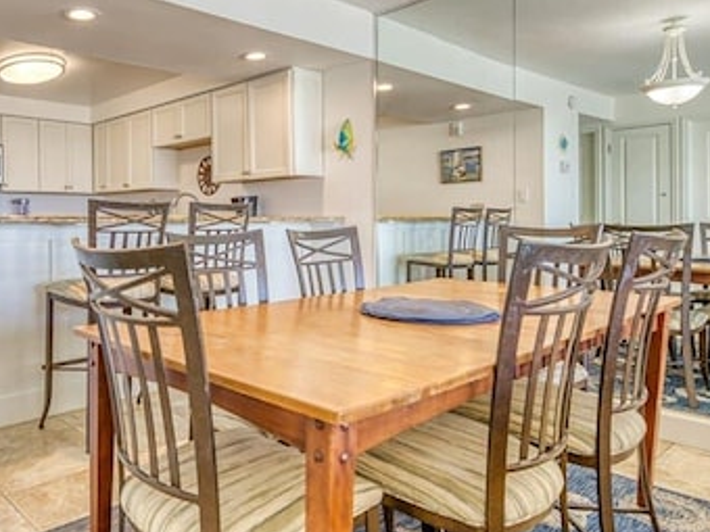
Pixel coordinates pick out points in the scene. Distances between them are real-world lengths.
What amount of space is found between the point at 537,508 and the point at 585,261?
0.50 meters

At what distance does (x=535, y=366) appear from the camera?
1311 mm

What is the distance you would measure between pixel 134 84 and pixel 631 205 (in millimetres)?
4001

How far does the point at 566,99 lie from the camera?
161 inches

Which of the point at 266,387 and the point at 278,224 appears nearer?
the point at 266,387

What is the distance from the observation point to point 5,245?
8.36 ft

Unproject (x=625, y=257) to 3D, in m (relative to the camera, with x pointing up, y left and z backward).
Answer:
(0.02, -0.56, -1.44)

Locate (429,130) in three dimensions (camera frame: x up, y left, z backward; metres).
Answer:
(1.02, -0.52, -4.65)

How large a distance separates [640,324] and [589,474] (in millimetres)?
1201

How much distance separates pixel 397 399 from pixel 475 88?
3678 millimetres

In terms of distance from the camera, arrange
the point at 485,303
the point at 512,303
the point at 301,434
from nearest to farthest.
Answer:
the point at 301,434
the point at 512,303
the point at 485,303

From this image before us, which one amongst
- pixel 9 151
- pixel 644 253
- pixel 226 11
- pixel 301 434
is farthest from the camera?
pixel 9 151

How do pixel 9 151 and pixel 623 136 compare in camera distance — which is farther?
pixel 9 151

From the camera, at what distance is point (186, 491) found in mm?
1058

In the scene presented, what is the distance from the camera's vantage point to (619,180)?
3.70 m

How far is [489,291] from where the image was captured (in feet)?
7.71

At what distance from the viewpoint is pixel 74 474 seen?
2.18 meters

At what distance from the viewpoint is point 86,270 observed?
1112mm

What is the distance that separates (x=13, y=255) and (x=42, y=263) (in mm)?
156

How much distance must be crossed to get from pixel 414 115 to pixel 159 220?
2475 mm

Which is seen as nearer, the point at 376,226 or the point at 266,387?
the point at 266,387

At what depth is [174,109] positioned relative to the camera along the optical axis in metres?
5.01

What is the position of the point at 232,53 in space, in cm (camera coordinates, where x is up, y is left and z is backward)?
(131, 75, -356)
